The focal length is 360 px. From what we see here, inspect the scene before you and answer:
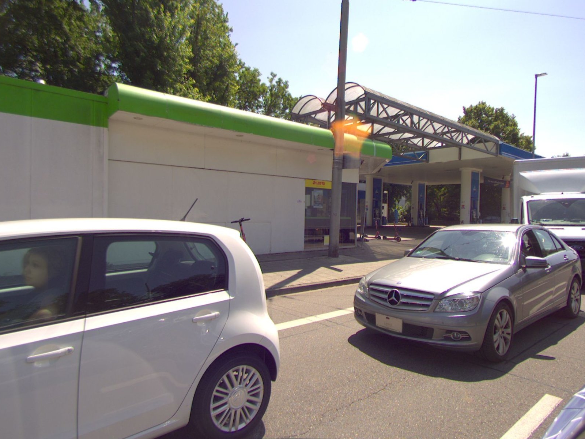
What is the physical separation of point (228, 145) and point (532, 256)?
7.82 m

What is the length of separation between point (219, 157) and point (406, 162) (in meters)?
18.4

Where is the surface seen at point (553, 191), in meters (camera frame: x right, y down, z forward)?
(7.23, -0.75, 10.02)

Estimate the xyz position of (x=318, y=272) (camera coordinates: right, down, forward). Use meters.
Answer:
(0.65, 1.29, 9.22)

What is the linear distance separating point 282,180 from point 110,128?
5164 mm

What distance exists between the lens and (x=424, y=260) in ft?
15.9

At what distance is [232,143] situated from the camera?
1047 cm

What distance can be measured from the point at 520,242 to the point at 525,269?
3.47 ft

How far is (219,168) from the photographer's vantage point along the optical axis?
1021 centimetres

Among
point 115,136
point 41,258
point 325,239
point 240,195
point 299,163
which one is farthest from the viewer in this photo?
point 325,239

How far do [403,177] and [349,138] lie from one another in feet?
82.8

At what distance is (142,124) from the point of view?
350 inches

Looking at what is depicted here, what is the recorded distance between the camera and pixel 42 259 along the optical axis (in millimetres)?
2024

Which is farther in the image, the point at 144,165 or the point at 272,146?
the point at 272,146

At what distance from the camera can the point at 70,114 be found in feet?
25.4

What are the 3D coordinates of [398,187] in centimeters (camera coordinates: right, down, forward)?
(1484, -432, 5064)

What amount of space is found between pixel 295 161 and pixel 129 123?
517 cm

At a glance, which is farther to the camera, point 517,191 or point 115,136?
point 517,191

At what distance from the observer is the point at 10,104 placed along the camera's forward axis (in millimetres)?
7087

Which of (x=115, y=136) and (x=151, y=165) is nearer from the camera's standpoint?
(x=115, y=136)

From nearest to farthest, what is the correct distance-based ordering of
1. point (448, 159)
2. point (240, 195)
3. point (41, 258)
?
point (41, 258) → point (240, 195) → point (448, 159)

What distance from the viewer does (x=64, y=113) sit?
25.1ft

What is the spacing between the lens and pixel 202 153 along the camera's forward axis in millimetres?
9873
